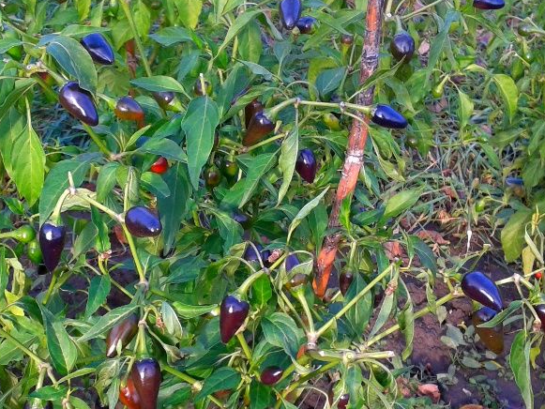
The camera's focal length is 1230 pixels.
<question>Not the length, the width: how wide is the plant stem at pixel (352, 302)? In millimeters, please. Roughly is fine.</question>
<answer>Around 3 mm</answer>
<question>Report the point-to-point distance between the dark purple pepper at pixel (146, 384) and the plant stem at pixel (352, 302). In millimeters, please. Roughly is fine.</question>
<answer>Around 113 mm</answer>
